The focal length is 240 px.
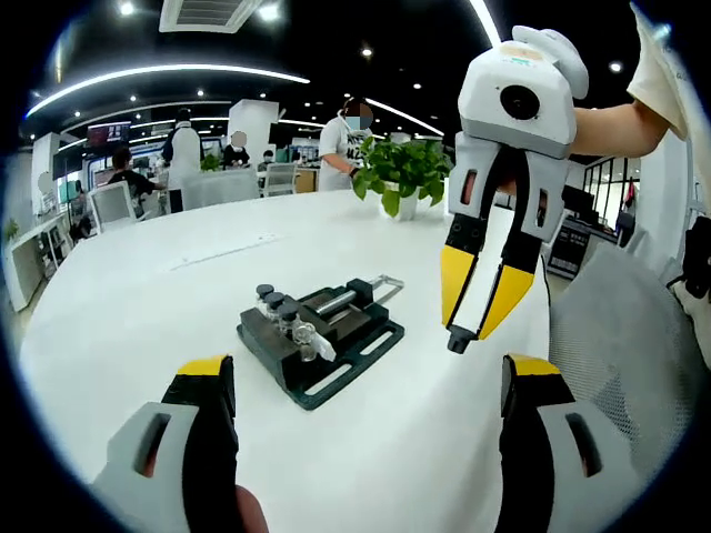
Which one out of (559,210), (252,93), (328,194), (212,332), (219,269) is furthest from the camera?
(252,93)

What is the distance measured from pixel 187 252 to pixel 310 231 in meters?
0.33

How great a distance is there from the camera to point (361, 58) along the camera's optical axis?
2873mm

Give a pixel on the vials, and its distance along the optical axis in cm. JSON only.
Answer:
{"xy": [283, 312], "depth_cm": 19.3}

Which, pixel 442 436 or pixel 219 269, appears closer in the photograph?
pixel 442 436

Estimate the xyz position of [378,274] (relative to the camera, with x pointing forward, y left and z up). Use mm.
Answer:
(416, -25, -29)

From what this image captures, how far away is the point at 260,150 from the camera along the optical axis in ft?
13.69

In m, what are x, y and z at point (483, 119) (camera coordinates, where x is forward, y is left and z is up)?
(0.113, -0.074, 0.086)

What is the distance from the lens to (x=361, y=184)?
744 millimetres

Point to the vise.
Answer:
(334, 339)

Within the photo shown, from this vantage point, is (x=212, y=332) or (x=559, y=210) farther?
(x=212, y=332)

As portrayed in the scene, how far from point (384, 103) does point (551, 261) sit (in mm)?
4646

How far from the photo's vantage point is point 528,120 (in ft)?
0.31

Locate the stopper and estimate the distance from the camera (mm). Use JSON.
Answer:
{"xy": [456, 343], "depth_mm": 128}

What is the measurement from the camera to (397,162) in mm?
709

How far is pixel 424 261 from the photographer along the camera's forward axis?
1.628 feet

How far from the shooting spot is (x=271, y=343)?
0.596 ft

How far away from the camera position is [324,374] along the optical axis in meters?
0.20

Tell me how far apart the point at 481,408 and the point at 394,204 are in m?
0.66

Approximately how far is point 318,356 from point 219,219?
0.73 metres
